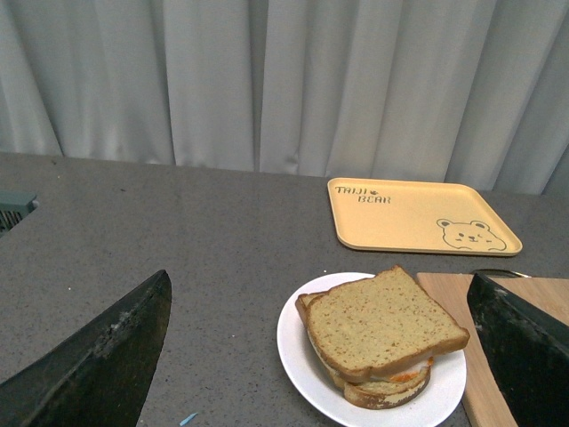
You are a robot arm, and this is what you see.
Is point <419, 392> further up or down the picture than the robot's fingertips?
down
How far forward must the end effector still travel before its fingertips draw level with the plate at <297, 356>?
~0.166 m
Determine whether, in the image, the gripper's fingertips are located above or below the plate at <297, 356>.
above
